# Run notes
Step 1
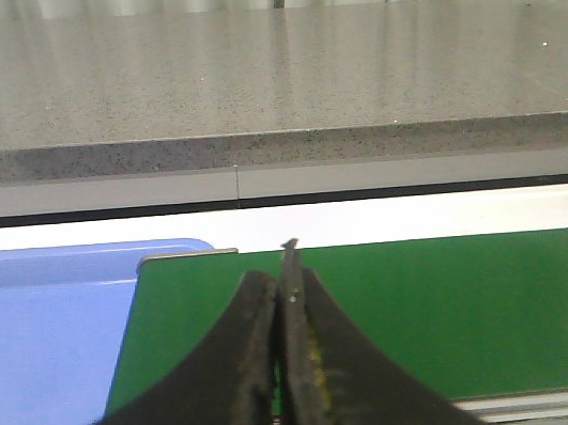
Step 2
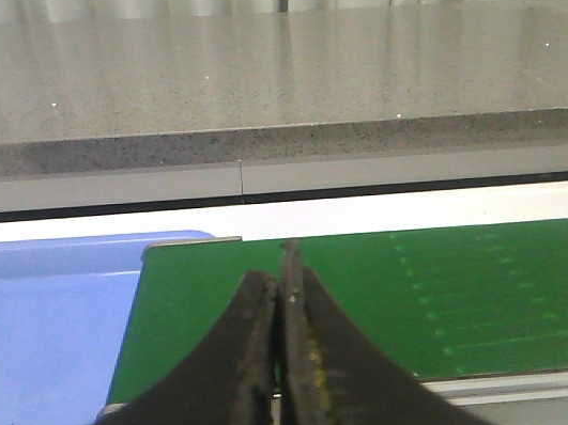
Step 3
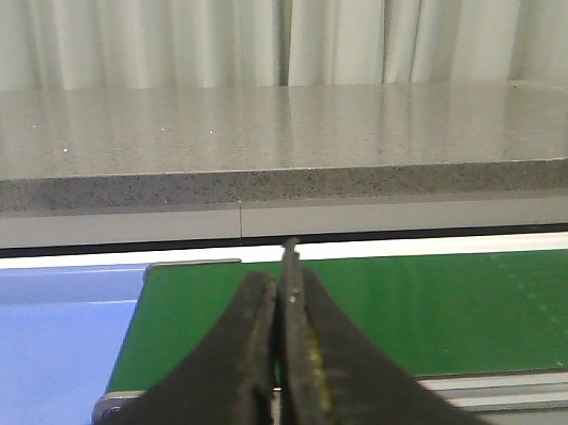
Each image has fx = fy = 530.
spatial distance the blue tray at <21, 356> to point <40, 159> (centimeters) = 28.2
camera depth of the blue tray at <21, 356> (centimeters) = 43.8
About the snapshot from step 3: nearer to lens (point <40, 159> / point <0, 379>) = point <0, 379>
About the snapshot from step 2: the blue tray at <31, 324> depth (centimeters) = 44.5
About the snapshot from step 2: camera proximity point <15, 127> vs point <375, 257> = point <375, 257>
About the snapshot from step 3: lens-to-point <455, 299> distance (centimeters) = 39.0
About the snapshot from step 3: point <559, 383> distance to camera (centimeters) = 32.8
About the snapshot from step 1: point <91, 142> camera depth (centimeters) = 54.5
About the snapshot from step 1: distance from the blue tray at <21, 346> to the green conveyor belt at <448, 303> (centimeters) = 33.5
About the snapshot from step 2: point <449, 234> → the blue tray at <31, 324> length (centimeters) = 35.1
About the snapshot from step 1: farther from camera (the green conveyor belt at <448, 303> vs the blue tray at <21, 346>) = blue tray
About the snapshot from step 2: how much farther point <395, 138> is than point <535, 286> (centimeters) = 21.3
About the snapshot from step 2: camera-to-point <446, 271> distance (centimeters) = 38.5
